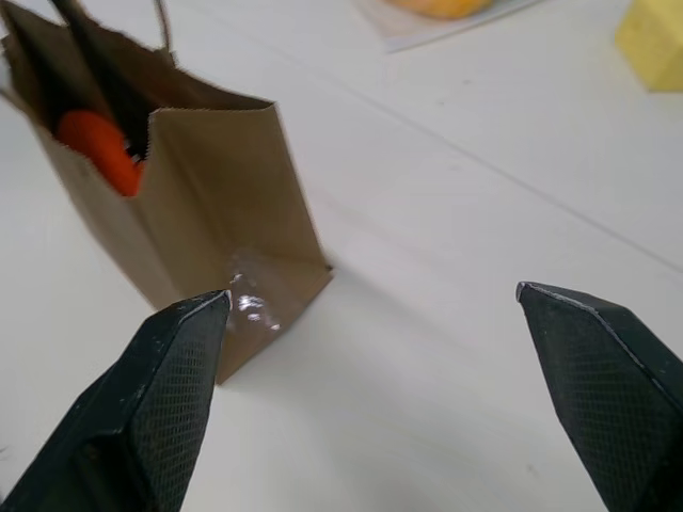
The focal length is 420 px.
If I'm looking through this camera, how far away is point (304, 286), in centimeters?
27.9 cm
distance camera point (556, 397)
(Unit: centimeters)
8.6 cm
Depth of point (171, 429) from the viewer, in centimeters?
6.8 cm
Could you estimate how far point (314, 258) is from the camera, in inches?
10.9 in
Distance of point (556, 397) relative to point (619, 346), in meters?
0.024 m
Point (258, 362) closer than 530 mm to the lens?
yes
